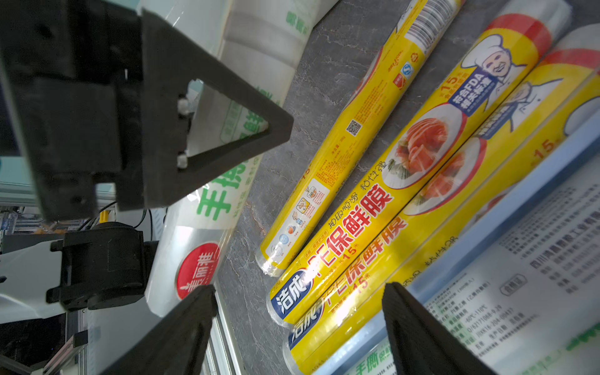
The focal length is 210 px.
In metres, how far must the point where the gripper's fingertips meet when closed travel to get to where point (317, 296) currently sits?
0.101

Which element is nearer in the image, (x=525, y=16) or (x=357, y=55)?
(x=525, y=16)

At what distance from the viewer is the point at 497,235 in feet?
0.394

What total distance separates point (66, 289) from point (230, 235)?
206 mm

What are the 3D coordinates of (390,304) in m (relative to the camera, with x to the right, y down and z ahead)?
(0.039, 0.046, 0.086)

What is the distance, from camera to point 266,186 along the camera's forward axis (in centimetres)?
28.3

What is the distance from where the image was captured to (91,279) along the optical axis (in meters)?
0.226

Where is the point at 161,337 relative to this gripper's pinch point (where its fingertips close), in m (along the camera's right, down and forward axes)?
(-0.044, -0.004, -0.027)

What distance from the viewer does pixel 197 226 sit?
13.5cm

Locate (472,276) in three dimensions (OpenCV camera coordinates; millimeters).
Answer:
(105, 52, 124)

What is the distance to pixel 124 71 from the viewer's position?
79 millimetres

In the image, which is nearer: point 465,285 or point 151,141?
point 151,141

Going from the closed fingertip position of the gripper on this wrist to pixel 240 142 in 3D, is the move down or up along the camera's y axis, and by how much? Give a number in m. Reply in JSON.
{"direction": "up", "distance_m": 0.071}

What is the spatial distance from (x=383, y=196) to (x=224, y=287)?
0.823 feet

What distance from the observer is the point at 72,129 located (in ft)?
0.216

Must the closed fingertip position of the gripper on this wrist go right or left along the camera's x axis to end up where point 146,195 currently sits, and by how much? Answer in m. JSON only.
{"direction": "left", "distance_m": 0.062}

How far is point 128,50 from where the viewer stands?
8.0cm

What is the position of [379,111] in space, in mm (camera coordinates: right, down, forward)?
(74, -58, 186)

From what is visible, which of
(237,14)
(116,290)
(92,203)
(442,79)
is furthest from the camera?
(116,290)

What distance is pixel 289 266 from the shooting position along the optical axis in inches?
8.23

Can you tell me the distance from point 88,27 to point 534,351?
235 millimetres

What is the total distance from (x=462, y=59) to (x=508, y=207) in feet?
0.356

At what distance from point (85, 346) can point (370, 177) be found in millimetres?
785

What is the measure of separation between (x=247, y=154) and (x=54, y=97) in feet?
0.236

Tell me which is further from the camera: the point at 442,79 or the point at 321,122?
the point at 321,122

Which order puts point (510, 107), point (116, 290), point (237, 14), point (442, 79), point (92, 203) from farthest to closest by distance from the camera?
point (116, 290)
point (442, 79)
point (510, 107)
point (237, 14)
point (92, 203)

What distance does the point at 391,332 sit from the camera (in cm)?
8.4
